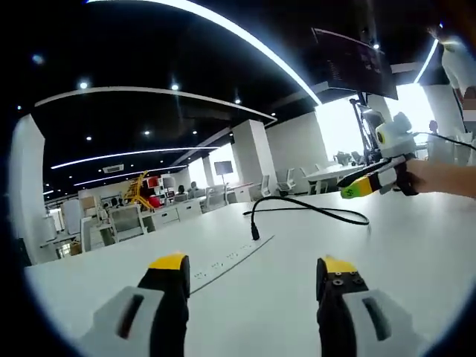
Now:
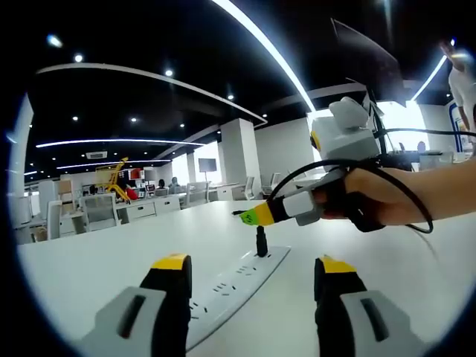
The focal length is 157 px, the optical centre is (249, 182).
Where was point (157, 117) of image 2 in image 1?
[169, 127]
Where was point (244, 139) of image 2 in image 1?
[256, 139]
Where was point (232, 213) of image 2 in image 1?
[243, 214]
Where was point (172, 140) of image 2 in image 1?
[186, 147]
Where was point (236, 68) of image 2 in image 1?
[239, 73]
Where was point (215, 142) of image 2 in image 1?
[228, 144]
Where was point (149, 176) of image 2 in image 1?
[167, 183]
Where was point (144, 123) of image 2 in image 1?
[156, 134]
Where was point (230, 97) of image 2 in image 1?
[238, 100]
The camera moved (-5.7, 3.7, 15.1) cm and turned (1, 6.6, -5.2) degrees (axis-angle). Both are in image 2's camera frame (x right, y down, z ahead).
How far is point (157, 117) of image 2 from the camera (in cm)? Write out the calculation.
Same point in image 1: (169, 127)
Lens distortion: too large to triangulate
Estimated depth ≈ 344.5 cm
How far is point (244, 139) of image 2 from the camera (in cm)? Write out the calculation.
Same point in image 1: (256, 139)
Lens distortion: small
Corrected for the turn = (256, 139) rotated by (-1, -6.6, 5.2) degrees = (242, 142)
Parallax in y = 142 - 139 = 3 px, too small to triangulate
Estimated depth ≈ 425.5 cm
